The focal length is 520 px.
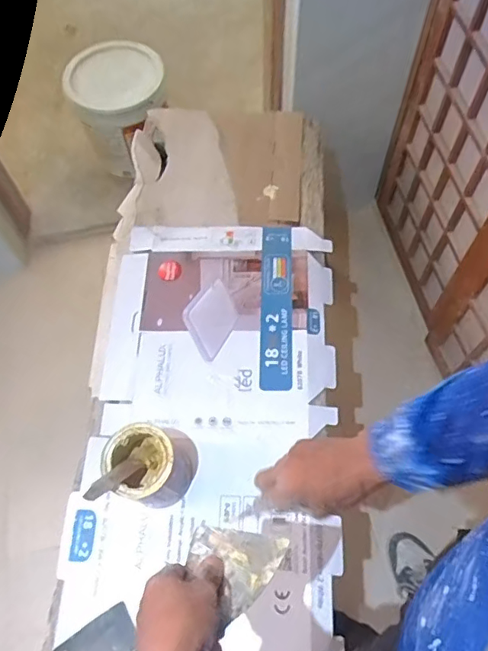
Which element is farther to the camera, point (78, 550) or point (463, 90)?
point (463, 90)

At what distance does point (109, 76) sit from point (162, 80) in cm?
17.9

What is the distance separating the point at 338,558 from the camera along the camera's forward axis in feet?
2.661

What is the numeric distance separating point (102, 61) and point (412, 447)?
5.286 ft

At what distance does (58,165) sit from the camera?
1953 mm

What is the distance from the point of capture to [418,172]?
1413 millimetres

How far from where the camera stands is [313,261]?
3.410 feet

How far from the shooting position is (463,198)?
1190mm

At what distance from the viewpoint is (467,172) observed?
1152 millimetres

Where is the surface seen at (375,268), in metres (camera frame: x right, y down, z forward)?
(0.429, -0.185, 1.680)

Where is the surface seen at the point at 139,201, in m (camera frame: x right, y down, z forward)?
(-0.231, -0.275, 1.144)

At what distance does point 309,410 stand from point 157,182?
62.0cm

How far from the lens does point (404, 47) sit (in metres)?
1.278

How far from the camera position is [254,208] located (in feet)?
3.738

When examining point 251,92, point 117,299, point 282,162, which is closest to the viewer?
point 117,299

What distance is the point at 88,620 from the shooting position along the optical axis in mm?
801

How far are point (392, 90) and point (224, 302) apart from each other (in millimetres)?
837

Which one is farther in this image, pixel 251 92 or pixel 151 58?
pixel 251 92

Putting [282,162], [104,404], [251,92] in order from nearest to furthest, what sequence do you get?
[104,404] → [282,162] → [251,92]

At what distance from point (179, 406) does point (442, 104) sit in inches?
36.91

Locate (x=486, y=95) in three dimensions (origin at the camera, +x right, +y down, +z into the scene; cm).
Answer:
(48.3, -45.7, 102.4)

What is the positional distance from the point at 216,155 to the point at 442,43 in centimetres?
56.5
